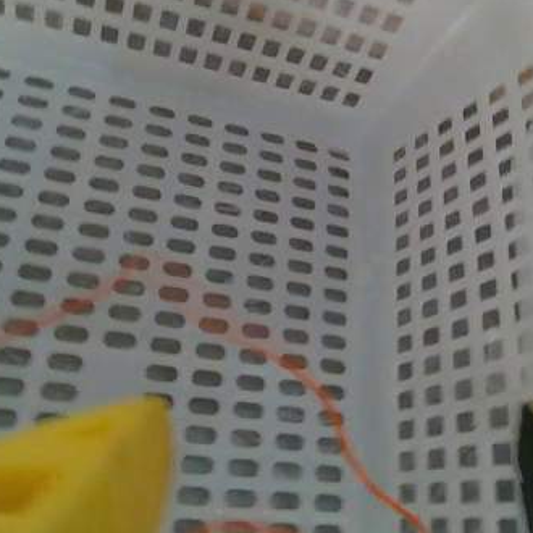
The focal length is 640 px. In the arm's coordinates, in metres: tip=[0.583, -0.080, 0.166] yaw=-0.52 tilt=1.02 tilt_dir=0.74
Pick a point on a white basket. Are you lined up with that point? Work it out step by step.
White basket: pixel (199, 41)
Going straight down, the gripper lands at: (157, 493)
Error right in the image ≈ -0.008 m (as if seen from straight overhead; perspective puts the point's pixel right of the landing spot)
Error up in the image ≈ 0.163 m
Image right, in the arm's axes = (cos(yaw), sin(yaw)) = (cos(-0.52), sin(-0.52)) = (0.868, -0.497)
Image up, in the arm's axes = (-sin(yaw), cos(yaw)) = (0.497, 0.868)
Move = error right × image right + error up × image up = -0.008 × (0.868, -0.497) + 0.163 × (0.497, 0.868) = (0.074, 0.145) m
Goal = tip + move = (0.583, -0.080) + (0.074, 0.145) = (0.657, 0.065) m
Distance to move = √(0.074² + 0.145²) = 0.163 m
Lined up (within 0.02 m)? 0.163 ≥ 0.02, so no
